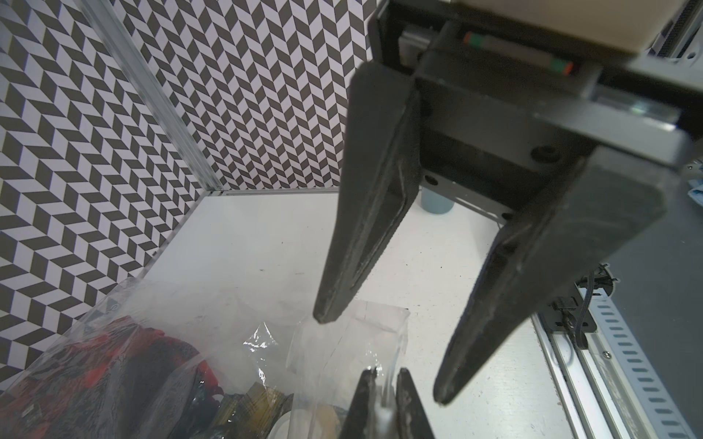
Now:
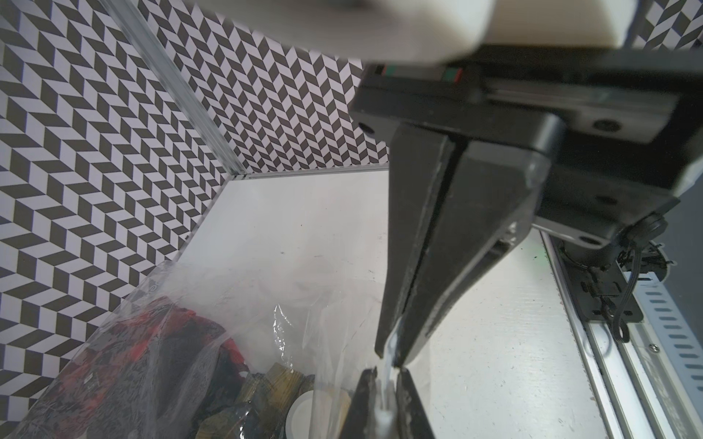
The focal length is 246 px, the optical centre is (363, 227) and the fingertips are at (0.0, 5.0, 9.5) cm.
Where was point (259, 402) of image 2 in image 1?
[239, 423]
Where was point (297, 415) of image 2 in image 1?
[279, 434]
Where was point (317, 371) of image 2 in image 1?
[299, 390]
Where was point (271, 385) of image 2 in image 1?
[252, 405]
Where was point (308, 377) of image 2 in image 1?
[290, 396]
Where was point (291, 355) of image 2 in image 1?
[274, 376]
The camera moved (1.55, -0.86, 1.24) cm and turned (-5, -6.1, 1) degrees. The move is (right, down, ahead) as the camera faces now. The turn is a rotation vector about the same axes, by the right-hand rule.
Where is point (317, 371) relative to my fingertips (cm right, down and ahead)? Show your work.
Same point in image 1: (299, 390)
Lens distortion: small
Corrected for the turn = (299, 390) rotated by (5, 6.1, -1) degrees = (331, 359)
Disparity in x = 331 − 317 = 14 px
Pixels from centre = 331 − 363 = -32 px
Depth = (focal length × move right − pixels from centre × move ahead) ÷ disparity = (246 × 1.55 − (-32) × 1.24) ÷ 14 = (381.3 − (-39.68)) ÷ 14 = 420.98 ÷ 14 = 30.1 cm
Right of the camera ≈ -5.7 cm
Down from the camera ≈ 16.6 cm
Offset = (right, down, depth) − fingertips = (-5.7, 16.6, 30.1) − (0.0, 5.0, 9.5) = (-5.7, 11.6, 20.6) cm
Would the fingertips close on that exact spot? no
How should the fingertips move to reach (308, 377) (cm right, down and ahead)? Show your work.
Same point in image 1: (290, 396)
Lens distortion: small
Corrected for the turn = (290, 396) rotated by (5, 6.1, -1) degrees = (323, 364)
Disparity in x = 323 − 308 = 15 px
Pixels from centre = 323 − 363 = -40 px
Depth = (focal length × move right − pixels from centre × move ahead) ÷ disparity = (246 × 1.55 − (-40) × 1.24) ÷ 15 = (381.3 − (-49.6)) ÷ 15 = 430.9 ÷ 15 = 28.7 cm
Right of the camera ≈ -6.4 cm
Down from the camera ≈ 16.4 cm
Offset = (right, down, depth) − fingertips = (-6.4, 16.4, 28.7) − (0.0, 5.0, 9.5) = (-6.4, 11.4, 19.2) cm
Would the fingertips close on that exact spot? no
